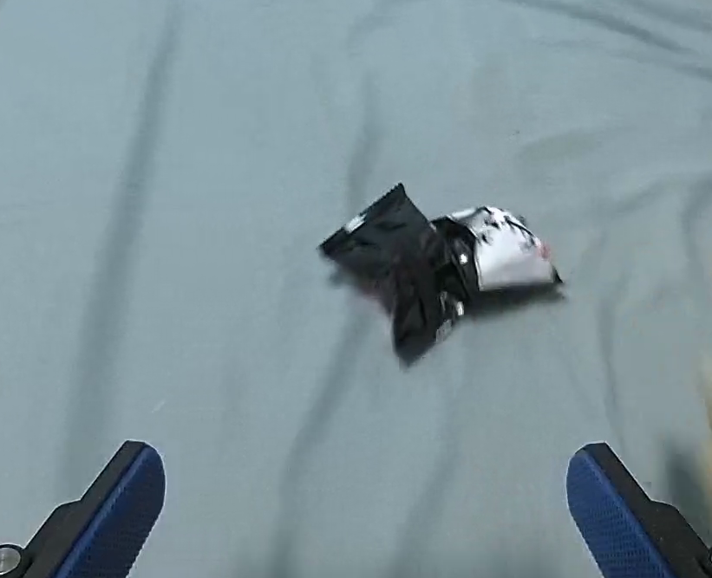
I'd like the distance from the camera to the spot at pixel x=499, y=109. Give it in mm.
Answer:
331 mm
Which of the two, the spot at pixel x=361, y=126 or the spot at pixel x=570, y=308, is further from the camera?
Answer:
The spot at pixel x=361, y=126
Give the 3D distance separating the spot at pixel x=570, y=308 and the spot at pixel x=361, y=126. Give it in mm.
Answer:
161 mm
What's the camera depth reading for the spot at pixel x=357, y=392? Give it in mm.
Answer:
224 mm
